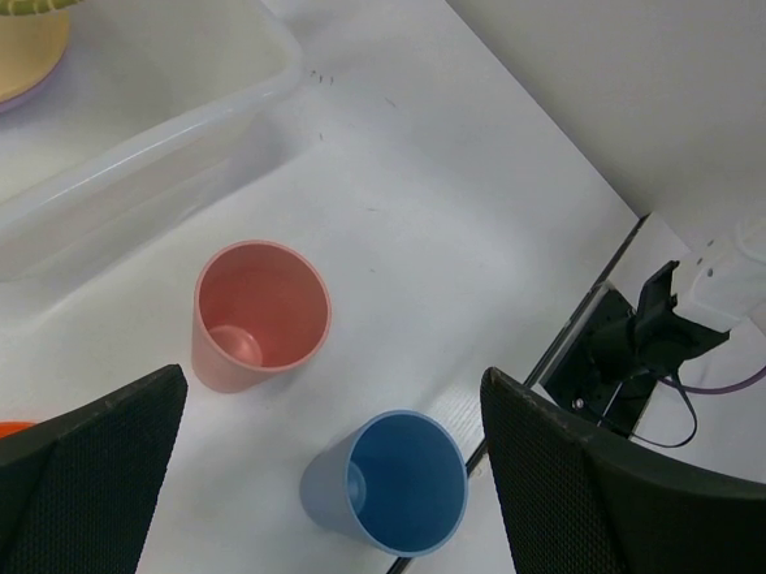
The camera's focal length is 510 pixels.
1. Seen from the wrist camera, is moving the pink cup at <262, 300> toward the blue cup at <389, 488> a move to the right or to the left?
Right
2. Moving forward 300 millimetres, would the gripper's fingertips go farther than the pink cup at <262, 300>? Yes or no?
Yes
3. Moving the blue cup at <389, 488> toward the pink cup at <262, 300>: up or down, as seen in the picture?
Up
